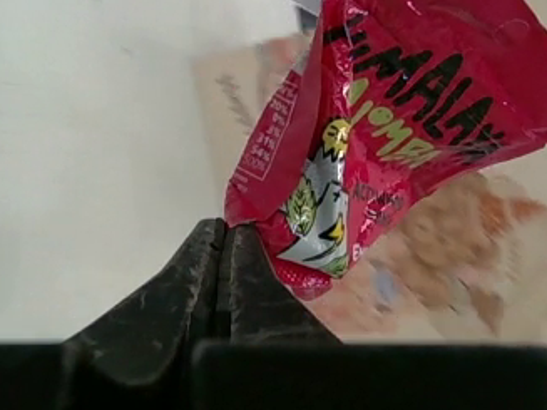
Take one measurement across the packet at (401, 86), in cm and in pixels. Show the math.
Real size ≈ 8.2 cm
Edge pixels: (224, 205), (526, 3)
Apparent size = √((526 − 224)² + (205 − 3)²) = 363 px
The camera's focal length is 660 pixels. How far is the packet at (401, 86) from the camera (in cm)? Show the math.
Depth = focal length × real size ÷ apparent size = 660 × 8.2 ÷ 363 = 14.9 cm
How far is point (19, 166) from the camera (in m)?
0.28
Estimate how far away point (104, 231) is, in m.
0.32
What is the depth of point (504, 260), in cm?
36.9
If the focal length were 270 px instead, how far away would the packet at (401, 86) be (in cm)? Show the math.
Depth = focal length × real size ÷ apparent size = 270 × 8.2 ÷ 363 = 6.1 cm
